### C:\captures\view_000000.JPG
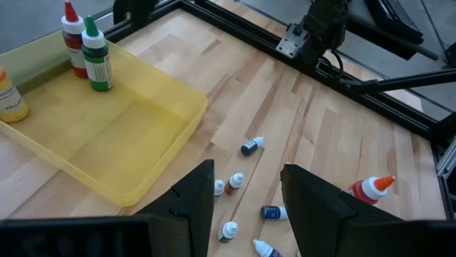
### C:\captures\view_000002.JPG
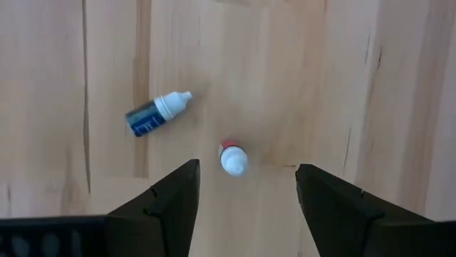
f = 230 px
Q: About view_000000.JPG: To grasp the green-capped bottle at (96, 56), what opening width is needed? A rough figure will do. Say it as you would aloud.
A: Three centimetres.
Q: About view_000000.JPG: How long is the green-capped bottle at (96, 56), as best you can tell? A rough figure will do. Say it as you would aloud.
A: Twelve centimetres.
